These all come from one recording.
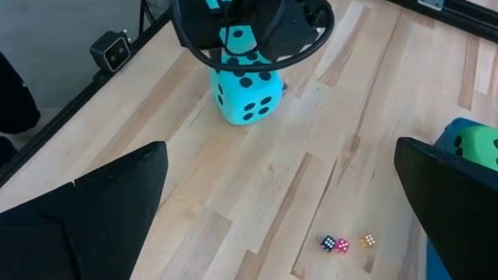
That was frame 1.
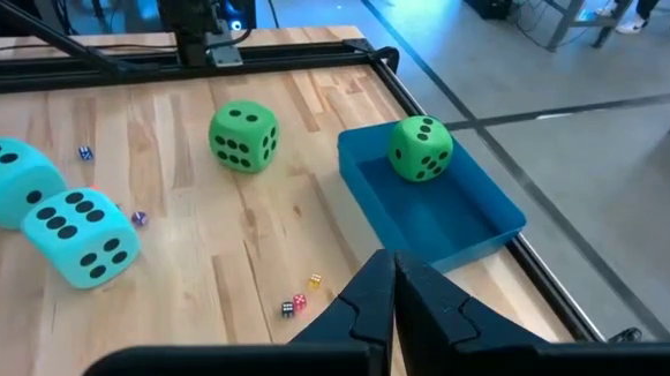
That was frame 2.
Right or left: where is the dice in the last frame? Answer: left
